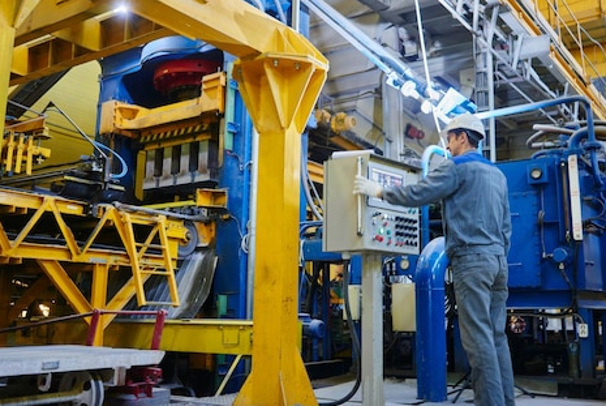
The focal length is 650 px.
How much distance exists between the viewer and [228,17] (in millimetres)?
4283

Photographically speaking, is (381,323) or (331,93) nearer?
(381,323)

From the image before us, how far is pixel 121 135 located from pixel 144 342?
3.21m

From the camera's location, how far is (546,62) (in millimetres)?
9475

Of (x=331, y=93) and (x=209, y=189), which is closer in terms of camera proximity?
(x=209, y=189)

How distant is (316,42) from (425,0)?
6.33 ft

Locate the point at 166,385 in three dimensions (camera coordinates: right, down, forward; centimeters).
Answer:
(-147, 196, 719)

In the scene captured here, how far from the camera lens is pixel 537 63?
10.6 m

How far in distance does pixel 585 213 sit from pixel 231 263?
3853 mm

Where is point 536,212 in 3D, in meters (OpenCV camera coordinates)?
(2.17, 0.09, 5.92)

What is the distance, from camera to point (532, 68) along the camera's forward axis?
10115 mm

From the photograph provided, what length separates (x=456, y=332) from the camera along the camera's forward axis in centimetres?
644

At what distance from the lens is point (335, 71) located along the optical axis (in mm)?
10582

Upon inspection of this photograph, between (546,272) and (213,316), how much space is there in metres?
3.83

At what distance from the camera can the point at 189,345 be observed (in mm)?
6459

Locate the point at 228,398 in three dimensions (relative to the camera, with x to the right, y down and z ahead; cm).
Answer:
(-57, 151, 512)

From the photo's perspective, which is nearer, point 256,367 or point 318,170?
point 256,367

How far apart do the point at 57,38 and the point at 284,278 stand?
250cm

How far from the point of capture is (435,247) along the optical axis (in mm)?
5522

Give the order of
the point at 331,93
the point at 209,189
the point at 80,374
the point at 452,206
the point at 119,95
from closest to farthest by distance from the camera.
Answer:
the point at 452,206 < the point at 80,374 < the point at 209,189 < the point at 119,95 < the point at 331,93

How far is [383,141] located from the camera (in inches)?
414

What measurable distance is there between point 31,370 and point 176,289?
139 inches

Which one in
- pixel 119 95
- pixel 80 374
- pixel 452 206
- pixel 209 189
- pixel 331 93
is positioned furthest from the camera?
pixel 331 93
